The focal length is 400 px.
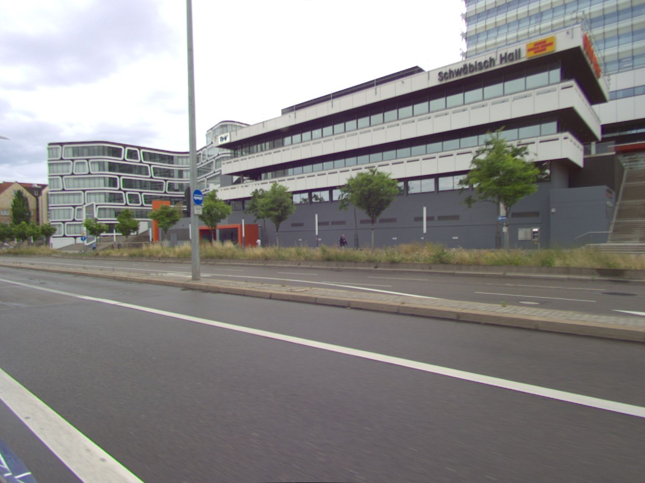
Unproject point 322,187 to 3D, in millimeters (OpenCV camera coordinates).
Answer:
(-80, -6630, 50791)

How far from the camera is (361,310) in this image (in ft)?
29.5

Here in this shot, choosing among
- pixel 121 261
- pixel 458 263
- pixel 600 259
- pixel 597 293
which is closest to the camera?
pixel 597 293

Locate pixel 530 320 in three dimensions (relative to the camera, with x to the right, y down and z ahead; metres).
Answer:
(3.57, 1.33, 7.04)

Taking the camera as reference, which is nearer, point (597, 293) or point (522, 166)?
point (597, 293)

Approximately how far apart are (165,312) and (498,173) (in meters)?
18.0

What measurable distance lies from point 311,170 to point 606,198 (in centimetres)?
3693

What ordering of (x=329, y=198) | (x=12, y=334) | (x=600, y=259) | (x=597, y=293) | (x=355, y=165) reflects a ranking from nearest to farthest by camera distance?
(x=12, y=334), (x=597, y=293), (x=600, y=259), (x=329, y=198), (x=355, y=165)

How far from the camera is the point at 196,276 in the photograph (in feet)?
78.1

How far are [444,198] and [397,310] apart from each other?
35.9m

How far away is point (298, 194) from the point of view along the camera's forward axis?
179 feet

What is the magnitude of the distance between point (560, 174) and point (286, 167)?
106 ft

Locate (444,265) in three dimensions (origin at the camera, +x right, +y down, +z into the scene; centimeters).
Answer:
(610, 114, 2034)

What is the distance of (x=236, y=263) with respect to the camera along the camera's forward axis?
102 ft

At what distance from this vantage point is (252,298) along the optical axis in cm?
1147

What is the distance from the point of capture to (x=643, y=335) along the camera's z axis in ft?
19.2

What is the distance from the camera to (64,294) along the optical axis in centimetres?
1517

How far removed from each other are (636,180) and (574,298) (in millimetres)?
42623

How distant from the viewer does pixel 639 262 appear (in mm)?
16274

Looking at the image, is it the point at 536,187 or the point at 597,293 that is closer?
the point at 597,293

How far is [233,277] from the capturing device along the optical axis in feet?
76.9

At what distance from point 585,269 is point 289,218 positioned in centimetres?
2068

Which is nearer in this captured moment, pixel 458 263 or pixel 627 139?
pixel 458 263
